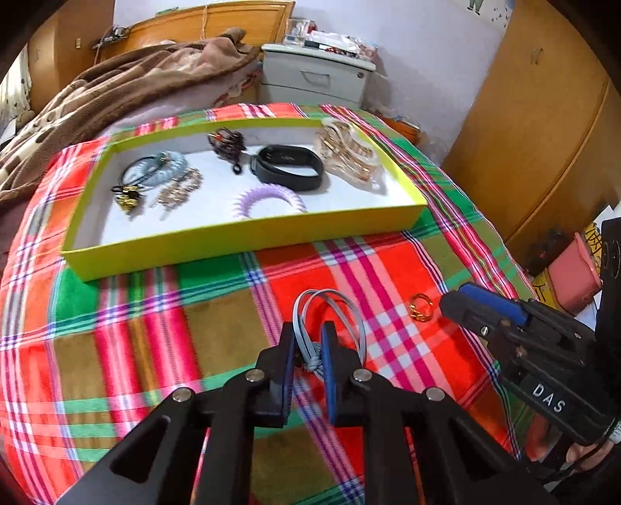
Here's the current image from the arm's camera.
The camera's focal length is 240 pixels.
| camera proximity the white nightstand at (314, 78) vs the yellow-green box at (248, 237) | The yellow-green box |
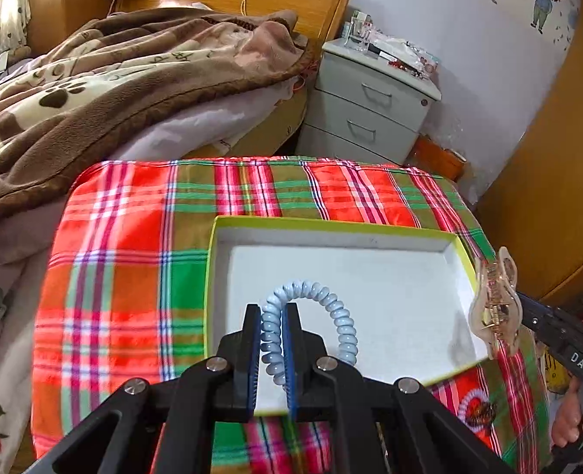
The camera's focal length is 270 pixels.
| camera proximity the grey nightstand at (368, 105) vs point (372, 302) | Point (372, 302) |
